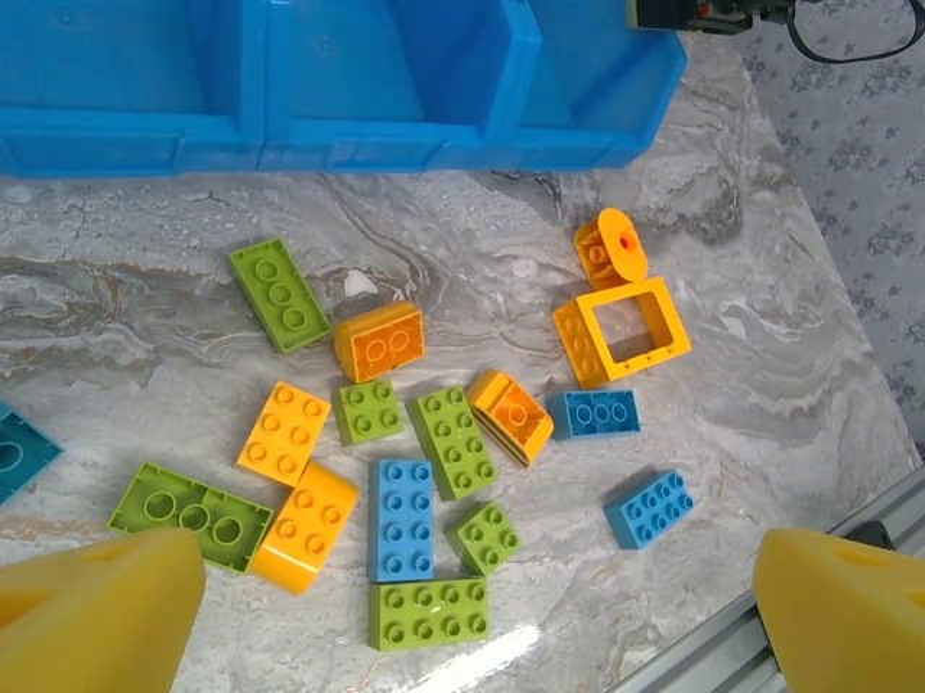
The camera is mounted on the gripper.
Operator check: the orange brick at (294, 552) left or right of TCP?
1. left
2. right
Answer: 1.
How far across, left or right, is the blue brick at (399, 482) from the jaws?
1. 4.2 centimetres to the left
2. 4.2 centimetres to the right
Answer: 1.
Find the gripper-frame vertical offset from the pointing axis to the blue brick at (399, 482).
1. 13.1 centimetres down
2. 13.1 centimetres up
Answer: 1.
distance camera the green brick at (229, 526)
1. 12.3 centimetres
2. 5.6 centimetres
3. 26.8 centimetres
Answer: 3.
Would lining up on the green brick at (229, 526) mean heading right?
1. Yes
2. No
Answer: 2.
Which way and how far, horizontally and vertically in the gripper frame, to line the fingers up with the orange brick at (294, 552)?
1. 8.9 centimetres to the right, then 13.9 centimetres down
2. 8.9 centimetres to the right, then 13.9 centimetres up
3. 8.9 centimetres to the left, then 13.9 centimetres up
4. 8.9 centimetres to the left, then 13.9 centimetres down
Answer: 4.
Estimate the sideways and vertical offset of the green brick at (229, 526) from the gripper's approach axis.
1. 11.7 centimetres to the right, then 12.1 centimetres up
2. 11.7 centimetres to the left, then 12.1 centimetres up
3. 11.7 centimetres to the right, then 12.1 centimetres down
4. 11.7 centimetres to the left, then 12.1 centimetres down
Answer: 4.
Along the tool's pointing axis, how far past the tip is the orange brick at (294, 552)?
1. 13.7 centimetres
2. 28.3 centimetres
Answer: 1.
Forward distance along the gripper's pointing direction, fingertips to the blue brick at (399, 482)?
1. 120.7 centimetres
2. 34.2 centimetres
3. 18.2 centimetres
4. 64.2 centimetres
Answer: 3.
